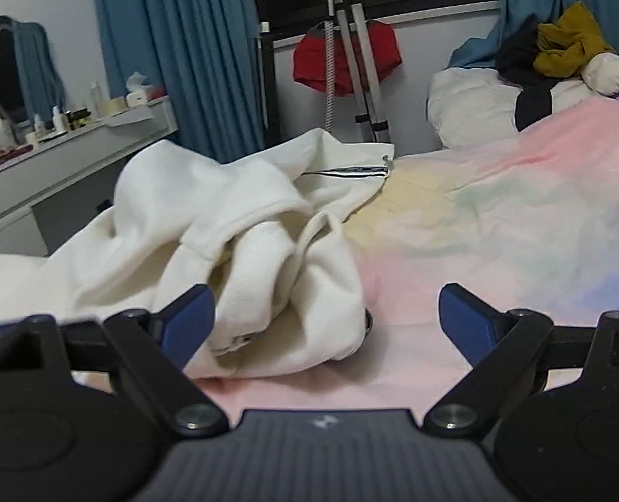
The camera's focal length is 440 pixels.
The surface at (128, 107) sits 1.857 m from the camera.
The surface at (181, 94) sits 1.950 m from the camera.
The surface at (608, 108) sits 0.515 m from the camera.
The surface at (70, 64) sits 1.809 m from the camera.
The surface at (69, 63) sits 1.795 m from the camera.
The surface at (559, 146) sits 0.530 m from the camera.
